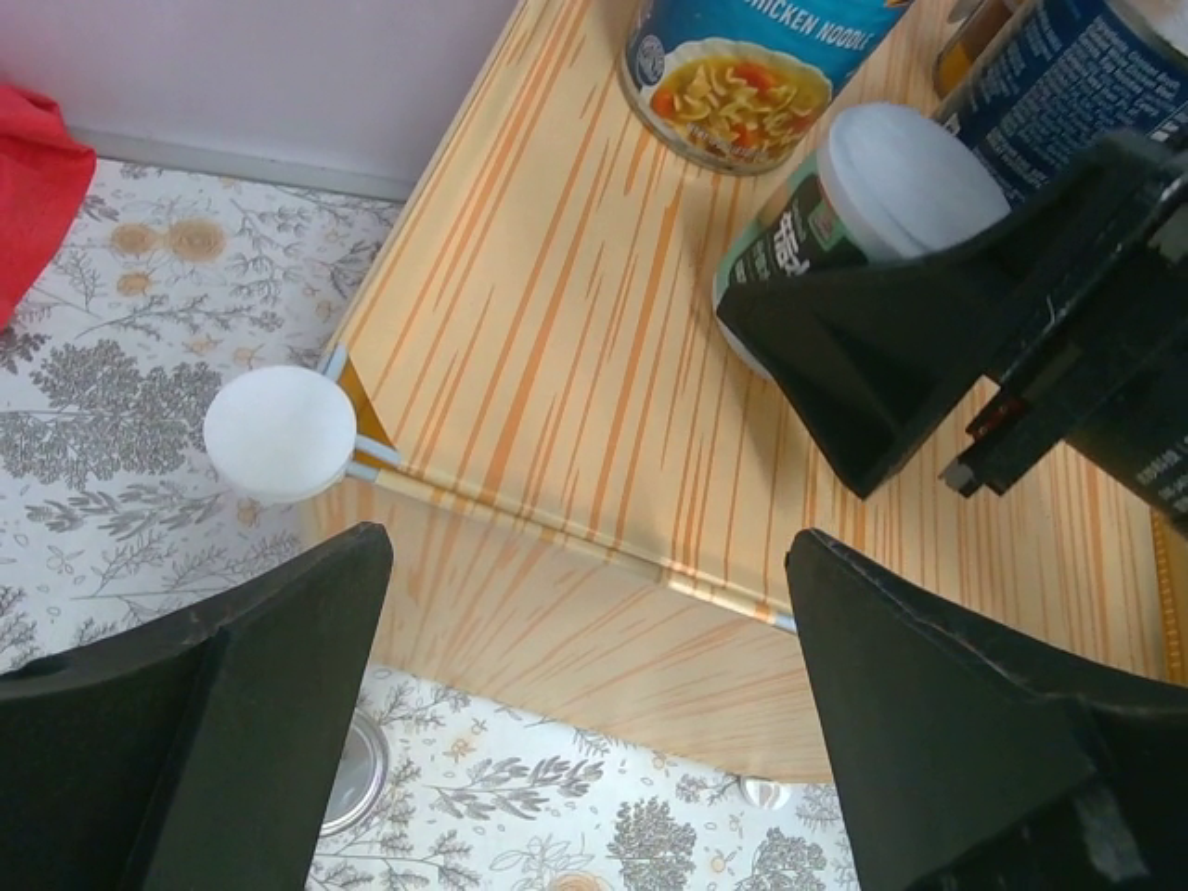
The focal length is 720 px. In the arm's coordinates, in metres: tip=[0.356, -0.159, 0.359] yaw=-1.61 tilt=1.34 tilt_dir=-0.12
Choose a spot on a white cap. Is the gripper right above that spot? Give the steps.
White cap: pixel (279, 431)
Where the gripper would land: (413, 716)
Gap right in the image ≈ -0.066 m
Gap up in the image ≈ 0.033 m
Image right, in the arm's axes = (cos(yaw), sin(yaw)) = (cos(-1.61), sin(-1.61)) = (-0.039, -0.999)
Image up, in the arm's axes = (-sin(yaw), cos(yaw)) = (0.999, -0.039)
Move = gap right · image right + gap up · image up = -0.066 · (-0.039, -0.999) + 0.033 · (0.999, -0.039) = (0.036, 0.065) m
Target = tip + move = (0.356, -0.159) + (0.036, 0.065) = (0.392, -0.094) m
Distance to move = √(0.036² + 0.065²) = 0.074 m
Lined up (within 0.02 m)? 0.074 ≥ 0.02, so no
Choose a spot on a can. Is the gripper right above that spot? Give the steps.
Can: pixel (728, 78)
Where the gripper would land: (413, 716)
Gap right in the image ≈ 0.057 m
Gap up in the image ≈ 0.182 m
Image right, in the arm's axes = (cos(yaw), sin(yaw)) = (cos(-1.61), sin(-1.61)) = (-0.039, -0.999)
Image up, in the arm's axes = (-sin(yaw), cos(yaw)) = (0.999, -0.039)
Move = gap right · image right + gap up · image up = 0.057 · (-0.039, -0.999) + 0.182 · (0.999, -0.039) = (0.180, -0.064) m
Target = tip + move = (0.356, -0.159) + (0.180, -0.064) = (0.536, -0.223) m
Distance to move = √(0.180² + (-0.064)²) = 0.191 m
Lined up (within 0.02 m)? 0.191 ≥ 0.02, so no
